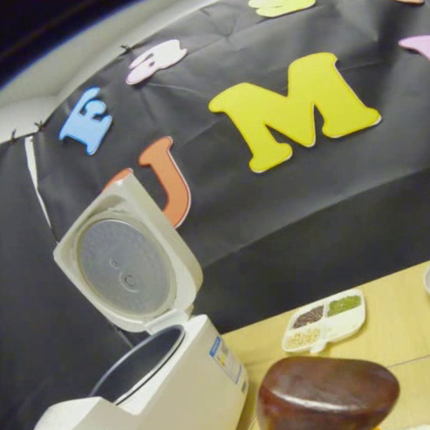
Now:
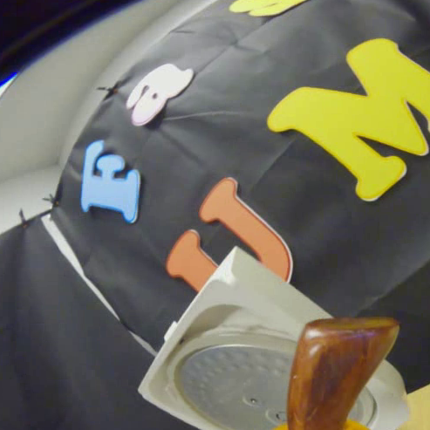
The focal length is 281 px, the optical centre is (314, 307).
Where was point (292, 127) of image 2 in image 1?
[223, 110]
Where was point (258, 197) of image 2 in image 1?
[182, 154]
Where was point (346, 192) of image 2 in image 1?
[243, 163]
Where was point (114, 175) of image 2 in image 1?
[93, 116]
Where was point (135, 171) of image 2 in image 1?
[109, 117]
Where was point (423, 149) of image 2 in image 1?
[310, 142]
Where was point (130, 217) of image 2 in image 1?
[90, 150]
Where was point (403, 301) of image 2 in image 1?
[263, 251]
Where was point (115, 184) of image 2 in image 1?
[91, 123]
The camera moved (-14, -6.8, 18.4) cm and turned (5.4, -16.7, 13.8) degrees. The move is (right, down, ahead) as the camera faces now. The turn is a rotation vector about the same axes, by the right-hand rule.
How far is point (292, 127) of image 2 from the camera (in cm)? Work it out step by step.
In image 1: (223, 110)
Lens distortion: too large to triangulate
Depth ≈ 44.4 cm
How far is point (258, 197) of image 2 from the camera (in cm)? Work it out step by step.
In image 1: (182, 154)
Lens distortion: too large to triangulate
Depth ≈ 53.1 cm
